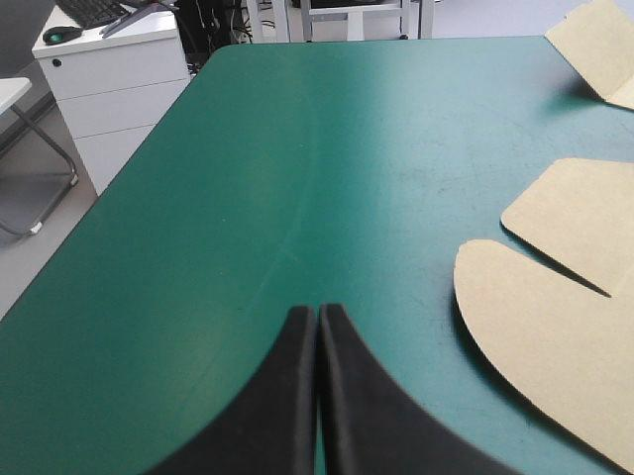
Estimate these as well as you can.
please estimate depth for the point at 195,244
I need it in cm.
Looks like 39.9 cm.

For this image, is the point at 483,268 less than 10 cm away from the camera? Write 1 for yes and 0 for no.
0

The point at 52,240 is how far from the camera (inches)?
Estimated at 67.8 in.

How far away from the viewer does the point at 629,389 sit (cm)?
Maybe 27.6 cm.

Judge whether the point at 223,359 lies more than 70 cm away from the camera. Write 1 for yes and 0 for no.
0

